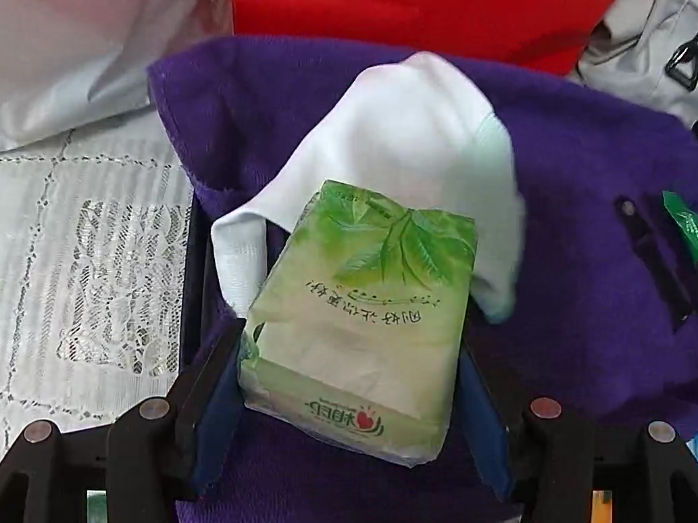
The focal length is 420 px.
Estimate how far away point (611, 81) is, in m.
0.266
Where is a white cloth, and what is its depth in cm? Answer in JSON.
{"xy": [413, 132], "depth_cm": 16.3}
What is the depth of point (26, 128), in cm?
15.3
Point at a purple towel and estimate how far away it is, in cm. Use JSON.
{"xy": [590, 339], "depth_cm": 17.8}
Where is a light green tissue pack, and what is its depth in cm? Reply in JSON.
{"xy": [357, 315], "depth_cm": 10.4}
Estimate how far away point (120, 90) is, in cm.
17.4
